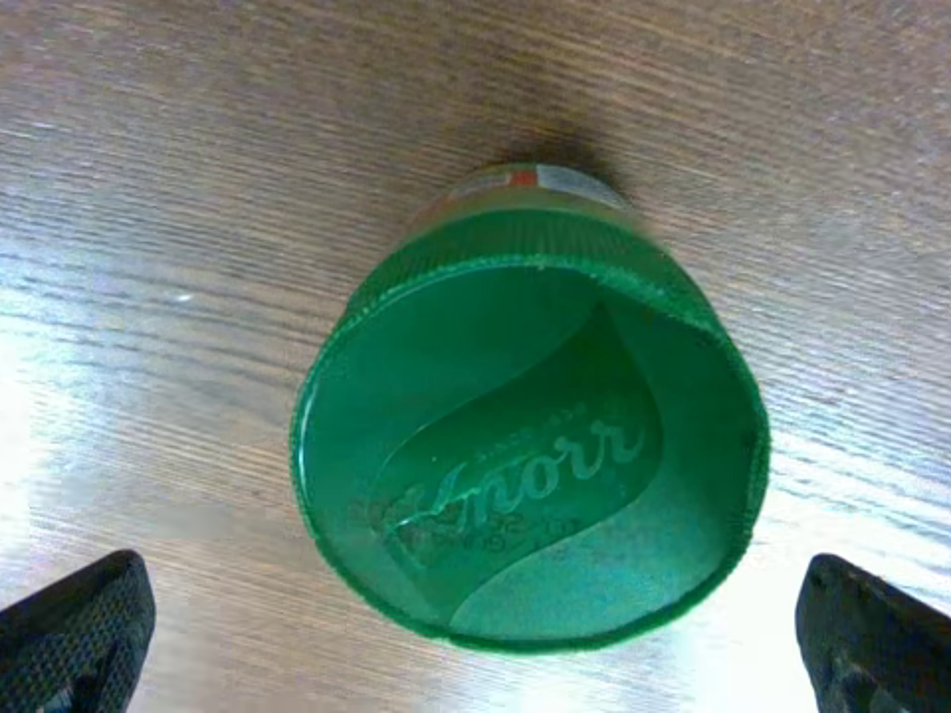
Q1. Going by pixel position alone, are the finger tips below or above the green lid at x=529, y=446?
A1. below

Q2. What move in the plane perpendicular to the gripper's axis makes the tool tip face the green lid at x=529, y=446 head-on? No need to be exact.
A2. right 0 inches / up 1 inch

